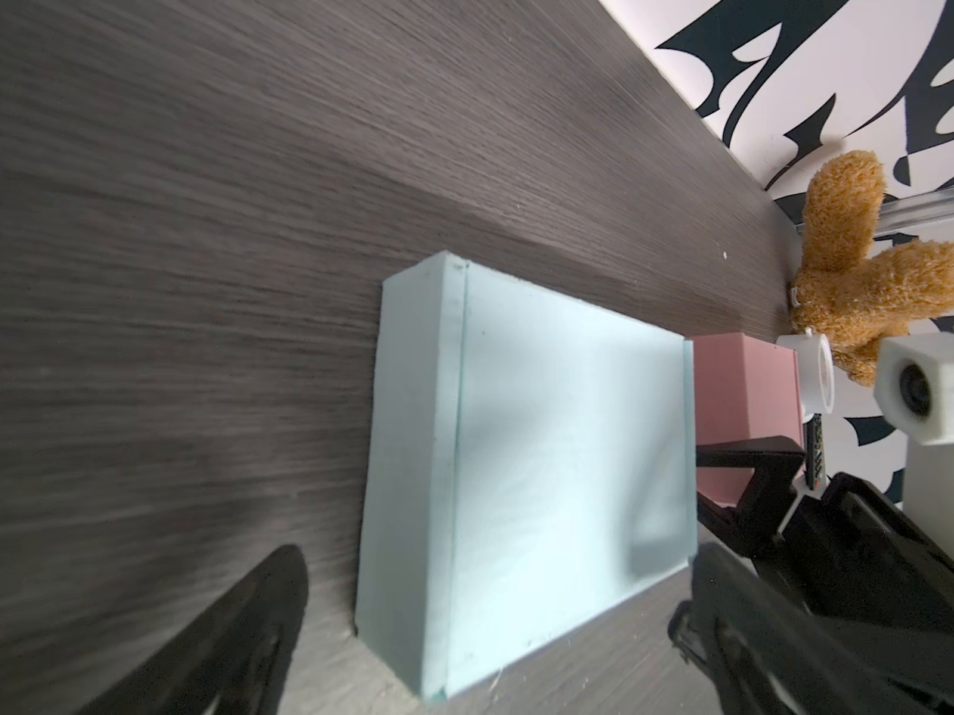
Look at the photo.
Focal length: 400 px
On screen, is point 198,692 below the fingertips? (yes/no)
yes

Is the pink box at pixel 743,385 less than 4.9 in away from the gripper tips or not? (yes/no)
no

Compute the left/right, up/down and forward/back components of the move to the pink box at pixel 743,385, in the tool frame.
right 6.4 in / down 2.0 in / forward 6.2 in

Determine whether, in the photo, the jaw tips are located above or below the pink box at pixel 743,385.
below

